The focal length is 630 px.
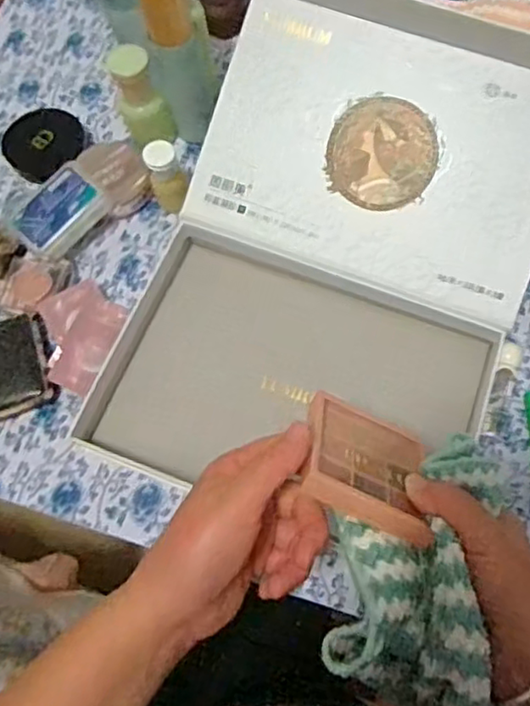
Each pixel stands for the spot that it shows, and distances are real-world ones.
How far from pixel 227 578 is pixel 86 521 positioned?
22.3 cm

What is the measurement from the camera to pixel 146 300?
1.711 ft

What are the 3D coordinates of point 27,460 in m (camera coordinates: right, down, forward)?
(-0.179, 0.079, 0.524)

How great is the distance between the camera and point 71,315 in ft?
1.763

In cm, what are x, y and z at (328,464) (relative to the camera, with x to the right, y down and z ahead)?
(3.6, 5.8, 34.5)

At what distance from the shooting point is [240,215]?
1.691ft

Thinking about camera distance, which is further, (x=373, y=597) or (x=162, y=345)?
(x=162, y=345)

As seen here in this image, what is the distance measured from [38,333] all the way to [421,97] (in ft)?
1.187

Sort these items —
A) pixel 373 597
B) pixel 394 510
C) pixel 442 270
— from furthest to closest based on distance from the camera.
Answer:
pixel 442 270 → pixel 394 510 → pixel 373 597

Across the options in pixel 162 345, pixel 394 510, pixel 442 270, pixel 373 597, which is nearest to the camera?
pixel 373 597

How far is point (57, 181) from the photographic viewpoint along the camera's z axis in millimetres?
538

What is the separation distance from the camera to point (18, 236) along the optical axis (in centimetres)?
54.5

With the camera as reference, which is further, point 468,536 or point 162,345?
point 162,345

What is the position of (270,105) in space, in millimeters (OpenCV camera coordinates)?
(5, -203, 497)

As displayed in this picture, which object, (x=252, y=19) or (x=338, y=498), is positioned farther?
(x=252, y=19)

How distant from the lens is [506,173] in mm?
465

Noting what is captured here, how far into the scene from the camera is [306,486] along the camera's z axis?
1.141 feet

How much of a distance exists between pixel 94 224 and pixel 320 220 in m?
0.202

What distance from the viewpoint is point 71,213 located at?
53.4 cm

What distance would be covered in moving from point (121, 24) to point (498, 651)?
1.747ft

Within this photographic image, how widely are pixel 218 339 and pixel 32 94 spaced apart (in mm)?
316

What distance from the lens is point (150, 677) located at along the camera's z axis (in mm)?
327

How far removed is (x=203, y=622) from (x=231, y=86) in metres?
0.388
